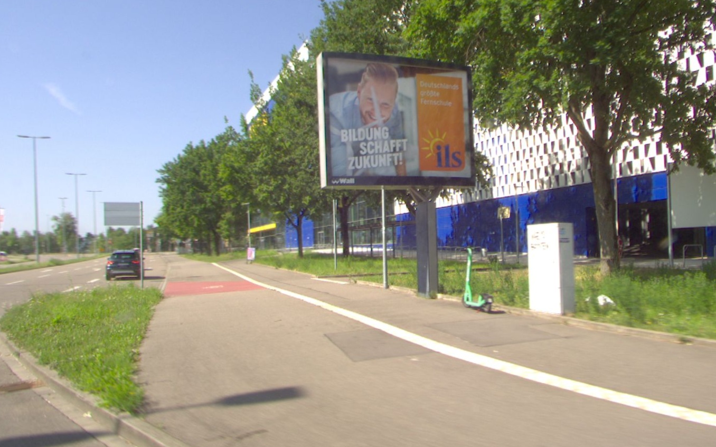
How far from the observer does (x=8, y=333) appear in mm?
9254

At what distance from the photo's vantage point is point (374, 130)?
38.3 feet

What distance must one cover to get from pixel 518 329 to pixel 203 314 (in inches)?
254

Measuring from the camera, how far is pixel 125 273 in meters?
27.7

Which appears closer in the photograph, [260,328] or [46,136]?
[260,328]

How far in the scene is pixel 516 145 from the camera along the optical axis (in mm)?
38117

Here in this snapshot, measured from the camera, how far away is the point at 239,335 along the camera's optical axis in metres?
8.13

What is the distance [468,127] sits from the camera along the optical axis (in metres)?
12.5

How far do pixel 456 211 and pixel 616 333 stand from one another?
3894cm

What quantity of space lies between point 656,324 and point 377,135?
6.81 m

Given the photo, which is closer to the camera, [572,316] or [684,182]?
[572,316]

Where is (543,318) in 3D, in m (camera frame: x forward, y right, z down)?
(8.38, 3.07, 1.51)

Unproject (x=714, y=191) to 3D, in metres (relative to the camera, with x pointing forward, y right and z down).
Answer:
(18.07, 12.85, -1.12)

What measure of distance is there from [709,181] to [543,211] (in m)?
17.4

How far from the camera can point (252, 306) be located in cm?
1185

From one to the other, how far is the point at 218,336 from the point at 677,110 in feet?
36.7

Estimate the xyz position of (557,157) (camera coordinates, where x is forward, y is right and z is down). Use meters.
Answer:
(34.38, 13.45, -4.28)

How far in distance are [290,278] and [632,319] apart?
1638 cm

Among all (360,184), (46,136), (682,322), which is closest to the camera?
(682,322)

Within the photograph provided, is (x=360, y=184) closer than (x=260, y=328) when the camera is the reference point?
No

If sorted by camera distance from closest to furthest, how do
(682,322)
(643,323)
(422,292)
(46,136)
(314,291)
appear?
(643,323) → (682,322) → (422,292) → (314,291) → (46,136)

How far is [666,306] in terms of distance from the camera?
8.67 meters

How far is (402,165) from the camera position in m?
11.9
